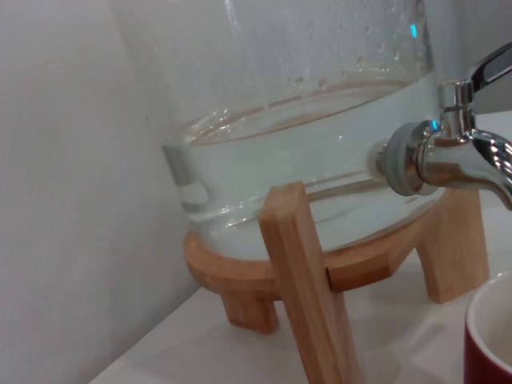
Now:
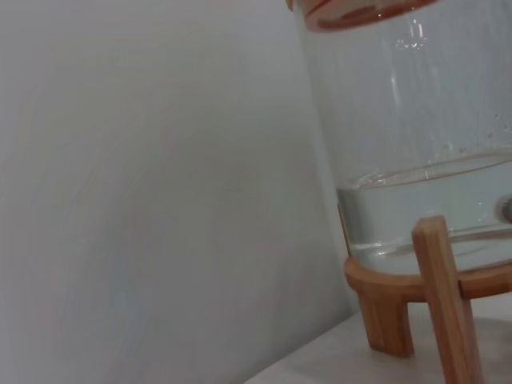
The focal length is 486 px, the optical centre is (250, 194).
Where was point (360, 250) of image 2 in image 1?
[199, 223]
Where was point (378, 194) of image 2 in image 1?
[213, 151]
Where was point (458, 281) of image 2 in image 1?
[325, 268]
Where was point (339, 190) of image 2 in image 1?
[164, 147]
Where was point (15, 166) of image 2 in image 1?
out of view
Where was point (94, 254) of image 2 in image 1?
out of view
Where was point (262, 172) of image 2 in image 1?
[69, 117]
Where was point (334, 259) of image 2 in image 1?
[185, 216]
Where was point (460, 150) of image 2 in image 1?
[320, 83]
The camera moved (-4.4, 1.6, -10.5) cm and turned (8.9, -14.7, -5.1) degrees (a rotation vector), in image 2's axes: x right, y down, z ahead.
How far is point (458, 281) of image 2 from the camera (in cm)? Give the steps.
Same point in image 1: (325, 268)
Lens distortion: small
Without the rotation = (325, 268) rotated by (-8.9, 14.7, 5.1) degrees = (455, 370)
Parallax in y = 370 − 281 = 89 px
Pixels from centre = 370 − 194 = 176 px
Depth = (focal length × move down − pixels from centre × move ahead) / parallax = (486 × 1.6 − 176 × (-10.5)) / 89 = (777.6 − (-1848)) / 89 = 2625.6 / 89 = 29.5 cm
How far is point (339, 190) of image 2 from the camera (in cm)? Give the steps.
Same point in image 1: (164, 147)
Lens distortion: small
Without the rotation = (164, 147) rotated by (-8.9, 14.7, 5.1) degrees = (291, 221)
Parallax in x = 291 − 339 = -48 px
Pixels from centre = 291 − 250 = 41 px
Depth = (focal length × move right − pixels from centre × move ahead) / parallax = (486 × (-4.4) − 41 × (-10.5)) / (-48) = (-2138.4 − (-430.5)) / (-48) = -1707.9 / (-48) = 35.6 cm
